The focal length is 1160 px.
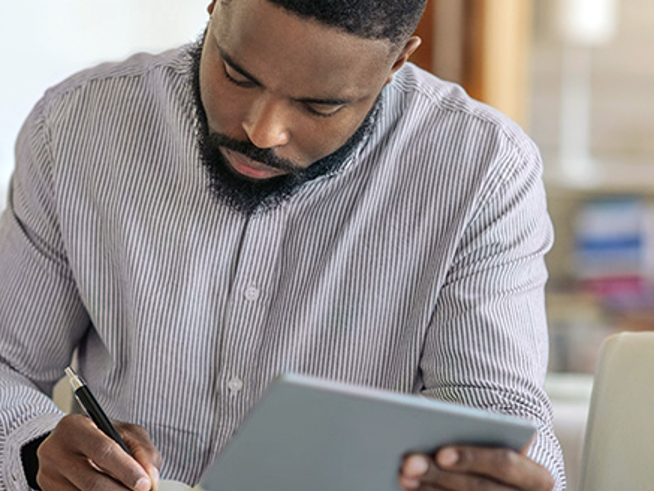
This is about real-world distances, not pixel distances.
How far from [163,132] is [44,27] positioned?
7.45 ft

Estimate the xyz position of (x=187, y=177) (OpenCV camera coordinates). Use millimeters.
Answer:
(-166, -81, 1384)

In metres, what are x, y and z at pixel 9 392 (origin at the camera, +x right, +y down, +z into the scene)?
(-0.35, 0.16, 1.28)

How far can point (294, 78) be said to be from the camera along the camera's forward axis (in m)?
1.10

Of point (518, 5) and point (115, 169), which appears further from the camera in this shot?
point (518, 5)

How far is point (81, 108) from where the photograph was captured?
56.5 inches

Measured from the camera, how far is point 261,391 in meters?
1.32

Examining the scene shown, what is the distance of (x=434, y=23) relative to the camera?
382 cm

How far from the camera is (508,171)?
1.35 meters

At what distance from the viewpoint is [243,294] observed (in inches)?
52.5

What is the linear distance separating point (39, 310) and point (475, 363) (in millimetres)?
535

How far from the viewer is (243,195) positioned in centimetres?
134

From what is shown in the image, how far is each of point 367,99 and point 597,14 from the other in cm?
346

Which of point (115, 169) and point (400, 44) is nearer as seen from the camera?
point (400, 44)

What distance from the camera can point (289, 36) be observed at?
1091mm

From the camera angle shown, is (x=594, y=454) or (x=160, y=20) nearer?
(x=594, y=454)

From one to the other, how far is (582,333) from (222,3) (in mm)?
3529

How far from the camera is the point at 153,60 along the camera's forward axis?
4.83 ft

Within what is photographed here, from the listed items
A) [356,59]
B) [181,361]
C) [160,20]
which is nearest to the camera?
[356,59]

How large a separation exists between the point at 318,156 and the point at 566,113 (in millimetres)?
3694

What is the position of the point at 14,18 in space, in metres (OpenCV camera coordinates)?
(-0.90, -0.66, 3.36)

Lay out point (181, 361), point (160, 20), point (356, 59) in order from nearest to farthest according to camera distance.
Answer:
1. point (356, 59)
2. point (181, 361)
3. point (160, 20)

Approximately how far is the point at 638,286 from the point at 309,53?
3567 millimetres
